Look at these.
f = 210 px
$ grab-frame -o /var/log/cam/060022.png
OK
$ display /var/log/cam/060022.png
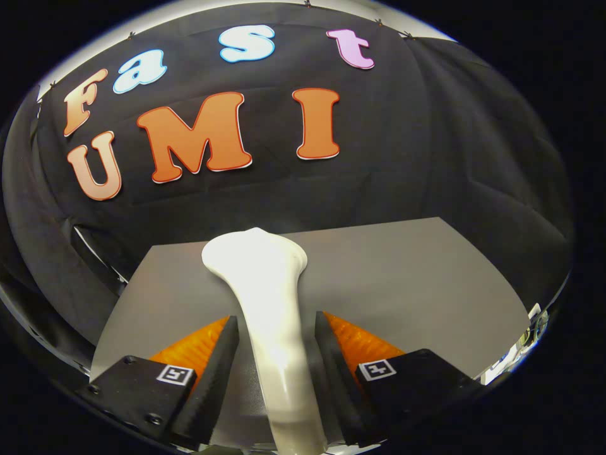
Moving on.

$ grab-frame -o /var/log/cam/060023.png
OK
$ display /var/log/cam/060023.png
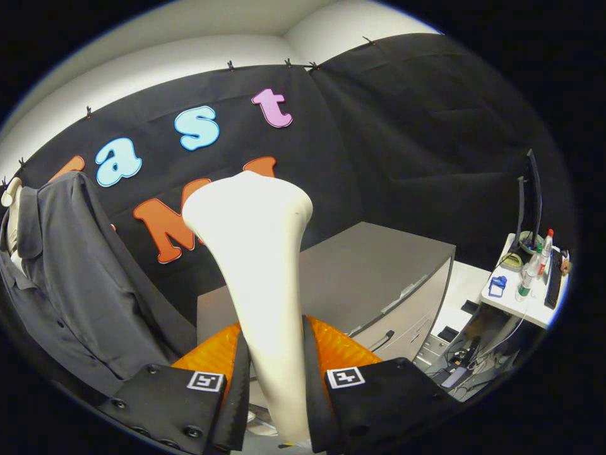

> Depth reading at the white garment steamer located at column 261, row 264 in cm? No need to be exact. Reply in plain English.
Its depth is about 11 centimeters.
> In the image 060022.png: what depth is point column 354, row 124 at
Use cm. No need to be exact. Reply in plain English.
Somewhere near 71 centimeters.
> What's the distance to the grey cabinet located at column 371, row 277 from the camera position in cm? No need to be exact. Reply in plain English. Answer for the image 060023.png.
Roughly 38 centimeters from the viewpoint.
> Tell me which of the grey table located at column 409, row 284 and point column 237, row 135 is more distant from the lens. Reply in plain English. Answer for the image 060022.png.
Point column 237, row 135 is farther.
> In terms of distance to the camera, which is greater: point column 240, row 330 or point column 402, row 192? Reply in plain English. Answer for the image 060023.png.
Point column 402, row 192 is further.
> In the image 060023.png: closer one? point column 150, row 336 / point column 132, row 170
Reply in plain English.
Point column 150, row 336 sits closer.
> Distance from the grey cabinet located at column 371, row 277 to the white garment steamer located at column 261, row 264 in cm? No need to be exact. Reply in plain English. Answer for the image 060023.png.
roughly 32 centimeters
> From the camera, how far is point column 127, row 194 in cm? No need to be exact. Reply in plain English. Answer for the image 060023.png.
It's roughly 65 centimeters from the lens.
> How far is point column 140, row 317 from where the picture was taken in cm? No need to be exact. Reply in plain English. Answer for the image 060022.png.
Around 16 centimeters.
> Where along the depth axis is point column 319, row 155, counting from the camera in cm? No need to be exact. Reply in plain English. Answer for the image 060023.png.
It's 114 centimeters away.
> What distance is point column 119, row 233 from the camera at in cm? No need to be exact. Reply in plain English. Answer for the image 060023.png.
65 centimeters or so.
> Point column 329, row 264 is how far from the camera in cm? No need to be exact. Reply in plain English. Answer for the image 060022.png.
About 24 centimeters from the camera.
